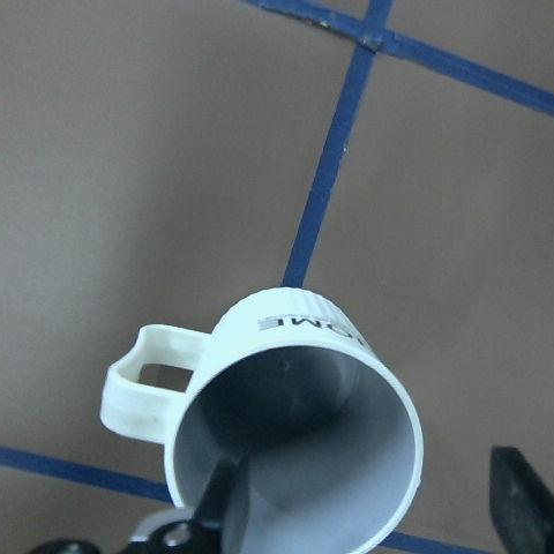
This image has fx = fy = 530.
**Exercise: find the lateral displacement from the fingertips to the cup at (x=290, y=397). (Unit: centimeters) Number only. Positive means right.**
-3.1

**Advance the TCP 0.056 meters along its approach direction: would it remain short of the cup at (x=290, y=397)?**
yes

